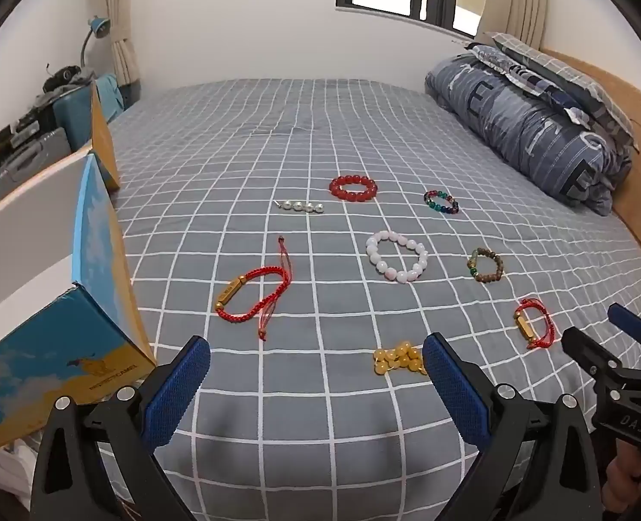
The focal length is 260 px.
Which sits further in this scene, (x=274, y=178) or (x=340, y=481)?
(x=274, y=178)

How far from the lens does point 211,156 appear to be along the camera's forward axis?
1.566ft

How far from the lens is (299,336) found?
21.2 centimetres

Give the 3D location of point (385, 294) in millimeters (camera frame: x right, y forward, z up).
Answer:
(63, 248, -32)

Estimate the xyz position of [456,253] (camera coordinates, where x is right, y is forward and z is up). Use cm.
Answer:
(17.0, 30.1, 0.9)

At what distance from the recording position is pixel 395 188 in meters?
0.406

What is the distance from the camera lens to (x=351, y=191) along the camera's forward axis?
15.36 inches

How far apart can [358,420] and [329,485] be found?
0.053 metres

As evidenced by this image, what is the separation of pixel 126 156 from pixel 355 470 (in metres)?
0.772

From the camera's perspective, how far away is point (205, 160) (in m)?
0.461

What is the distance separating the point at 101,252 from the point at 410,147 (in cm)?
66.9

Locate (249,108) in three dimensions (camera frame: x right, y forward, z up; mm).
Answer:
(-241, 780, 528)

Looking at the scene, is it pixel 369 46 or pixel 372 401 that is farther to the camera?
pixel 369 46

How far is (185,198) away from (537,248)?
0.566 meters

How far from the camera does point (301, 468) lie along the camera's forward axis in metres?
0.137

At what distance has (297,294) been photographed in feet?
0.797

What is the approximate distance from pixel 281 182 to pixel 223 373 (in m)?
0.301

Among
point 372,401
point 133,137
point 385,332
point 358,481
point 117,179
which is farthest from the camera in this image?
point 133,137

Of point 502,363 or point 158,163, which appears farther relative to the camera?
point 158,163

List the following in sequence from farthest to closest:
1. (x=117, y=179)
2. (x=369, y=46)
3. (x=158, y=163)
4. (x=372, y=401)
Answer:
(x=369, y=46) > (x=158, y=163) > (x=117, y=179) > (x=372, y=401)

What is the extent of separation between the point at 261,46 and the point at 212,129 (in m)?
0.633

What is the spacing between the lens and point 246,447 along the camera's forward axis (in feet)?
0.469

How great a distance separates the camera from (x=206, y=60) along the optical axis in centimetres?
86.8
